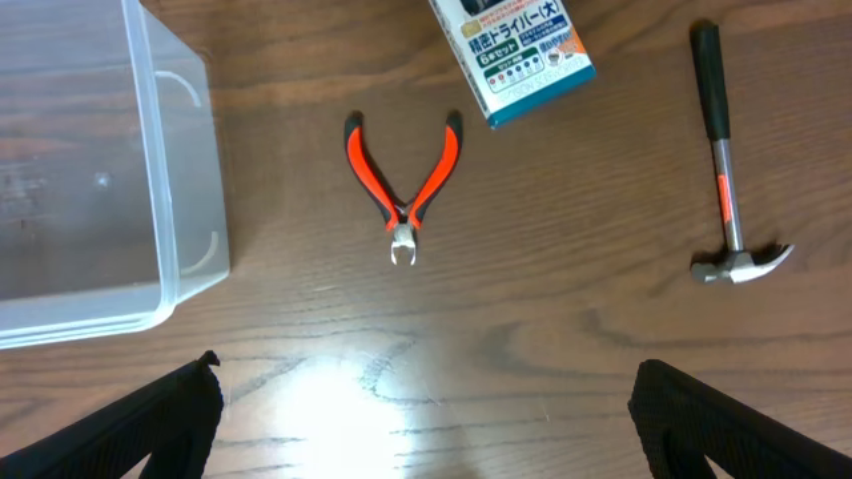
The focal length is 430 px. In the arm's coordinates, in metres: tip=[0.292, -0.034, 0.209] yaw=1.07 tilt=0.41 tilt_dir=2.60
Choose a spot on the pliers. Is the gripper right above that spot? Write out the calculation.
Pliers: at (404, 236)
Where the gripper would land: (418, 280)
Error right in the image: about -0.011 m
Error up in the image: about 0.032 m
Image right, in the arm's axes = (cos(yaw), sin(yaw)) = (cos(1.07), sin(1.07)) = (0.480, 0.877)
Image up, in the arm's axes = (-sin(yaw), cos(yaw)) = (-0.877, 0.480)
Move = error right * image right + error up * image up = -0.011 * (0.480, 0.877) + 0.032 * (-0.877, 0.480) = (-0.033, 0.006) m
New position = tip + move = (0.292, -0.034) + (-0.033, 0.006) = (0.259, -0.028) m
Distance to move = sqrt((-0.033)^2 + 0.006^2) = 0.034 m
Lined up (within 0.02 m)? 0.034 >= 0.02, so no
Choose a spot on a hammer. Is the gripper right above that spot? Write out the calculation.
Hammer: at (726, 173)
Where the gripper would land: (418, 280)
Error right in the image: about 0.218 m
Error up in the image: about 0.078 m
Image right, in the arm's axes = (cos(yaw), sin(yaw)) = (cos(1.07), sin(1.07)) = (0.480, 0.877)
Image up, in the arm's axes = (-sin(yaw), cos(yaw)) = (-0.877, 0.480)
Move = error right * image right + error up * image up = 0.218 * (0.480, 0.877) + 0.078 * (-0.877, 0.480) = (0.036, 0.229) m
New position = tip + move = (0.292, -0.034) + (0.036, 0.229) = (0.328, 0.195) m
Distance to move = sqrt(0.036^2 + 0.229^2) = 0.232 m
Lined up (within 0.02 m)? 0.232 >= 0.02, so no
